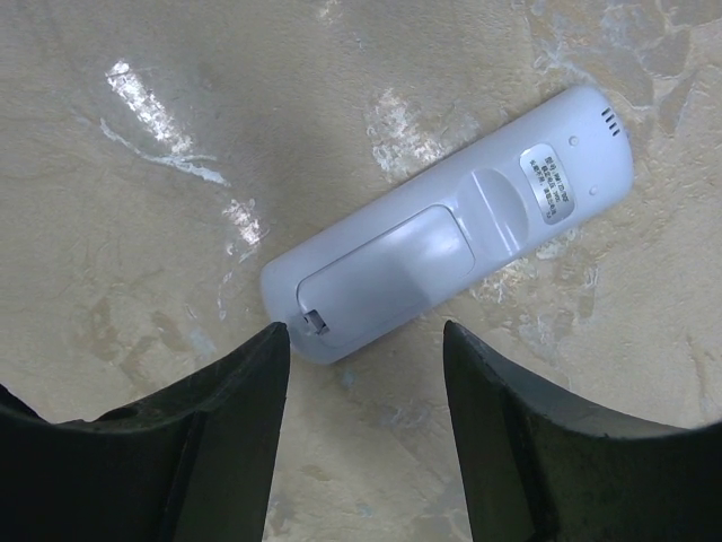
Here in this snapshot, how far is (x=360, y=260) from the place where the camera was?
15.1 centimetres

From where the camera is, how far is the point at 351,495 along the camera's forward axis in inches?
8.03

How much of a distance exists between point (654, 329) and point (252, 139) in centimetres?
18.5

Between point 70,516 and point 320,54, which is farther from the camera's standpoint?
point 320,54

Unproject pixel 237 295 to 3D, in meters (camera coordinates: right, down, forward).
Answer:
(-0.052, 0.007, 0.173)

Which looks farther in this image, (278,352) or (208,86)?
(208,86)

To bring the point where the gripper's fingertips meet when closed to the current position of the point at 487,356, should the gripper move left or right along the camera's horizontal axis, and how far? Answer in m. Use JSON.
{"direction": "right", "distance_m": 0.030}

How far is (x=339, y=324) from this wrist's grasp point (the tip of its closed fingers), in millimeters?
11

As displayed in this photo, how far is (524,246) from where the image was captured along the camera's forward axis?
15.5 centimetres

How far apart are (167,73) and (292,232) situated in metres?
0.07

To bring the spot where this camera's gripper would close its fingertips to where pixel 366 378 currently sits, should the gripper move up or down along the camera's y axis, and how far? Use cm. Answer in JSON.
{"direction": "down", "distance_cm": 2.5}

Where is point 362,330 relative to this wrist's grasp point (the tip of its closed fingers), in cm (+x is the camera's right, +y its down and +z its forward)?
(-0.1, 0.1, 0.8)

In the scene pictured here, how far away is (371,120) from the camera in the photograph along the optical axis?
160 millimetres

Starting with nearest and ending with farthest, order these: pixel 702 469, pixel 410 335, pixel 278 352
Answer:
pixel 702 469
pixel 278 352
pixel 410 335

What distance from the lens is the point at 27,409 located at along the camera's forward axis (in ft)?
0.59

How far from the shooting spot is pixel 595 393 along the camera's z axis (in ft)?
0.65

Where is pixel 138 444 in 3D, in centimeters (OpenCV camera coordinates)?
(-2.8, 2.0, 5.3)

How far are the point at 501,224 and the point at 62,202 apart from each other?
6.18 inches

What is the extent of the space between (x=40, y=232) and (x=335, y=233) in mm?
111

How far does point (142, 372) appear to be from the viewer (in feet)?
0.59

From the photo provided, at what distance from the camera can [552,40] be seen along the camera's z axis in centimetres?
15.7

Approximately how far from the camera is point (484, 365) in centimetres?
10.2

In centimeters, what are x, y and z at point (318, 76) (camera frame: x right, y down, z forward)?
(-1.8, -7.0, 15.4)

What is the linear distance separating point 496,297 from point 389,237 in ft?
0.20

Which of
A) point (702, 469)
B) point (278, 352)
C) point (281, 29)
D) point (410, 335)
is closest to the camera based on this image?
point (702, 469)

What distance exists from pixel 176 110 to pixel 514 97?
12.1 centimetres

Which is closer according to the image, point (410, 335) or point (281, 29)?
point (281, 29)
